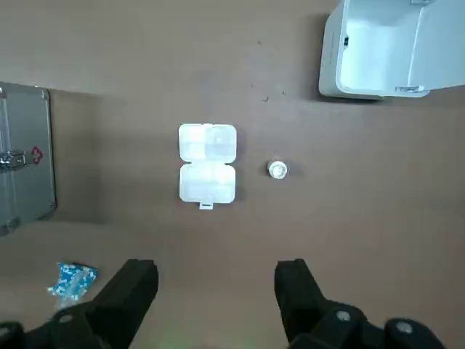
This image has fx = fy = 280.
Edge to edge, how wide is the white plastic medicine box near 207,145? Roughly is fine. roughly 0.09 metres
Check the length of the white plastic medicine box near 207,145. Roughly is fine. roughly 0.16 metres
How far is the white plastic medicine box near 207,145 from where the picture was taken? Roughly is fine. roughly 0.54 metres
